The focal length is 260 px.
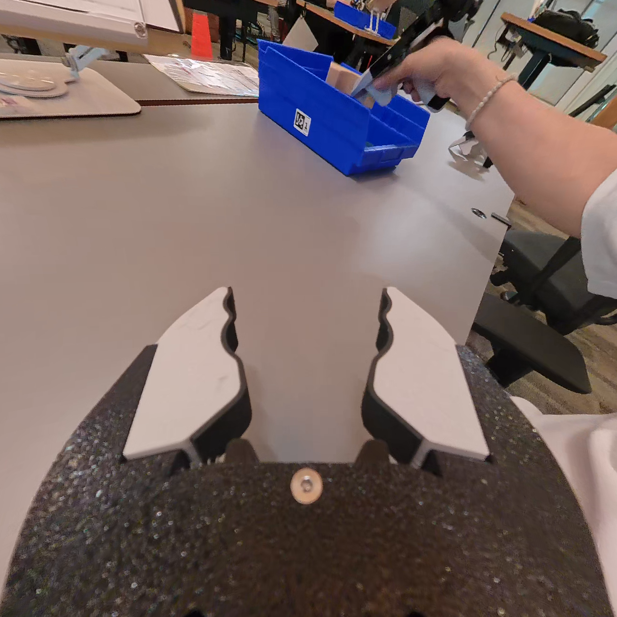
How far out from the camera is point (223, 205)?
316mm

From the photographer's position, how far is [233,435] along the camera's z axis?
0.072m

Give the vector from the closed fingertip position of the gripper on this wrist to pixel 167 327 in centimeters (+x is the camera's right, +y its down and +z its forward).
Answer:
(-11.0, 2.6, 6.0)

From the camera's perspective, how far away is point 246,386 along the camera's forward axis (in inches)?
2.94

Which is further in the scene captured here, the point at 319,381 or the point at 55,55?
the point at 55,55

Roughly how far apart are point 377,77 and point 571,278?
1.044 metres

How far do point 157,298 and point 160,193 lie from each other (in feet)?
0.500

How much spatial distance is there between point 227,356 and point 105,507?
4.2 centimetres

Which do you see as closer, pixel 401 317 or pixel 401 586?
pixel 401 586

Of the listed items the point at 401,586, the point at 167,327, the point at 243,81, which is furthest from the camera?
the point at 243,81

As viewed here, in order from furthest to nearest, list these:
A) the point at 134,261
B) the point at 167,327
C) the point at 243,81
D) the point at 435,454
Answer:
1. the point at 243,81
2. the point at 134,261
3. the point at 167,327
4. the point at 435,454

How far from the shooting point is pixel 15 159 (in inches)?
10.46

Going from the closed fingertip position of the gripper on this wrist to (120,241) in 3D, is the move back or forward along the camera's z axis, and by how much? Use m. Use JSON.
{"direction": "forward", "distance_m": 0.097}

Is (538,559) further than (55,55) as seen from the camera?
No

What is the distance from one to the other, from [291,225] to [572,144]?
0.338 m

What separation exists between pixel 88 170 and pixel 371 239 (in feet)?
1.126

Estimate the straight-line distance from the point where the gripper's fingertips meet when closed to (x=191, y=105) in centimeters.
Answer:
51.8

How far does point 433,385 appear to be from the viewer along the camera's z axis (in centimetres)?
7.3

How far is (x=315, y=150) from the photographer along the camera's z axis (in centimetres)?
48.8

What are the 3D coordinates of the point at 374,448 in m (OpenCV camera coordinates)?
(0.015, 0.031, 0.058)

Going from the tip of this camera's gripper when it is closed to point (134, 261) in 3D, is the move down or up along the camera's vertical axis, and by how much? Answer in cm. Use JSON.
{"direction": "up", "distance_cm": 3.1}

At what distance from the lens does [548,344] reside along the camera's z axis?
15.32 inches

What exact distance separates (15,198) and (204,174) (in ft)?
0.608

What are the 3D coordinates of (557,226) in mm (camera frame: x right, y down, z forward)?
(338, -112, 352)

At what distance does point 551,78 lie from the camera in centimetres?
497.6

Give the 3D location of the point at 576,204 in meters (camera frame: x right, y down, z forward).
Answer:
(0.323, -0.125, 0.311)

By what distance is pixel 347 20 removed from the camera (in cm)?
254.2
